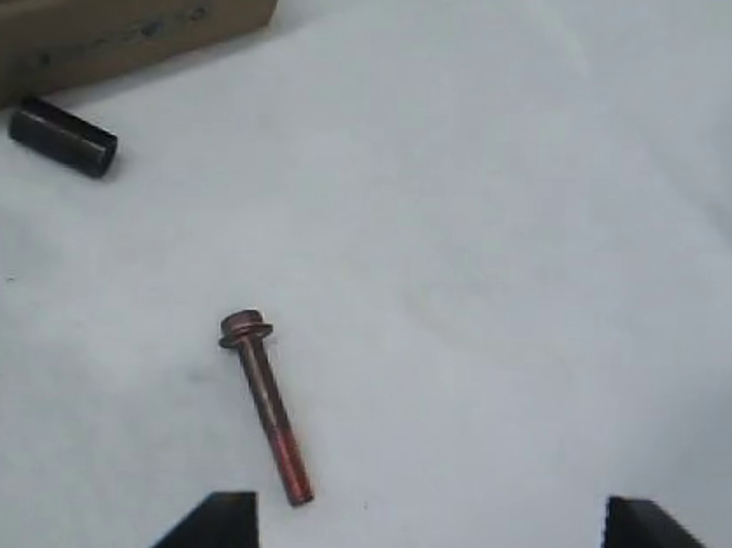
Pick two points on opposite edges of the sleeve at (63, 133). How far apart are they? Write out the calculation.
Physical size ≈ 1.7 cm
Edges: (51, 158), (72, 116)
Apparent size = √((72 − 51)² + (158 − 116)²) = 47 px
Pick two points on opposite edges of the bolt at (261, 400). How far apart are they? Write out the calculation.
Physical size ≈ 6.6 cm
Edges: (240, 313), (284, 489)
Apparent size = √((284 − 240)² + (489 − 313)²) = 181 px
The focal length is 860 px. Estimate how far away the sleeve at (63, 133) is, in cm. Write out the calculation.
Depth = focal length × physical size ÷ apparent size = 860 × 1.7 ÷ 47 = 31.1 cm
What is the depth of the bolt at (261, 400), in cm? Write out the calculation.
Depth = focal length × physical size ÷ apparent size = 860 × 6.6 ÷ 181 = 31.4 cm
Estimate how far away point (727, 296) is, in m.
0.435
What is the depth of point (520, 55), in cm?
44.4
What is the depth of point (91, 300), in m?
0.311
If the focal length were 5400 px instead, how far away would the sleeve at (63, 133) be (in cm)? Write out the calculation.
Depth = focal length × physical size ÷ apparent size = 5400 × 1.7 ÷ 47 = 195.3 cm
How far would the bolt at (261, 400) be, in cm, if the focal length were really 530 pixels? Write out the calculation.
Depth = focal length × physical size ÷ apparent size = 530 × 6.6 ÷ 181 = 19.3 cm
